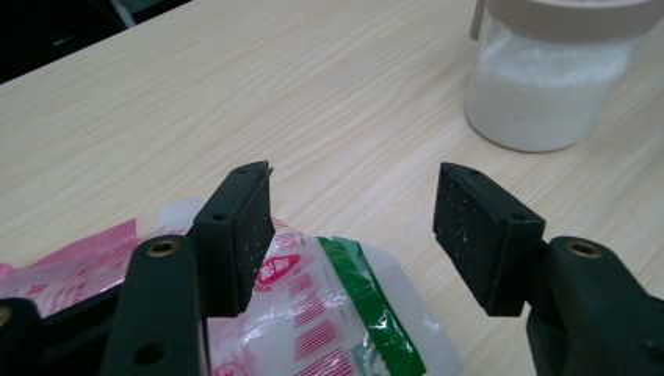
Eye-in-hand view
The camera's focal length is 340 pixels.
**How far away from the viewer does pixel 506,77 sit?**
18.6 centimeters.

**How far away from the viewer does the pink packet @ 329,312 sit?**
13.1 centimeters.

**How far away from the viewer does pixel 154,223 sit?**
22.2 centimeters.

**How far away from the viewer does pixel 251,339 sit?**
12.8 centimeters.

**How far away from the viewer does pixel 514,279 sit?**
7.9 centimeters.

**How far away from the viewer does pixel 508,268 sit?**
7.8 centimeters.

